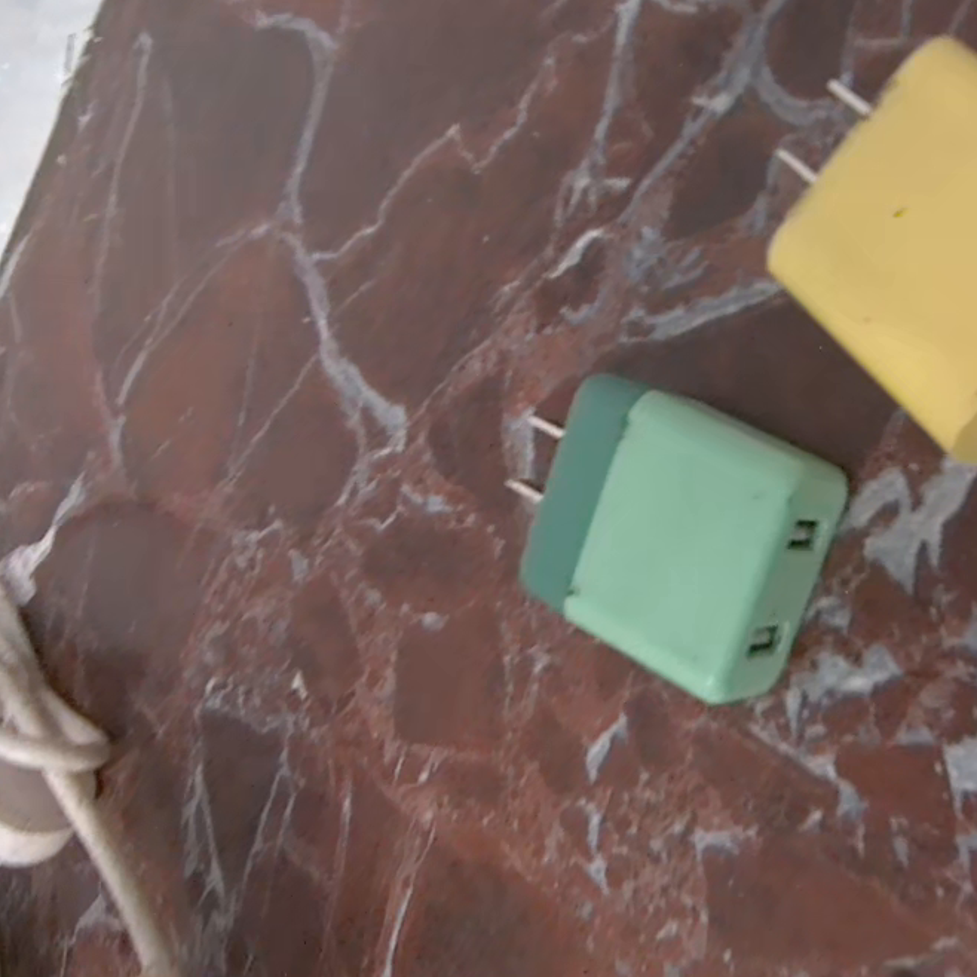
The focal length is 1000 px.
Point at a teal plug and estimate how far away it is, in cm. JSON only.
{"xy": [683, 526], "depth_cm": 16.5}
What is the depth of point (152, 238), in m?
0.327
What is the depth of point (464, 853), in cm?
22.5
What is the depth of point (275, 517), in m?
0.276
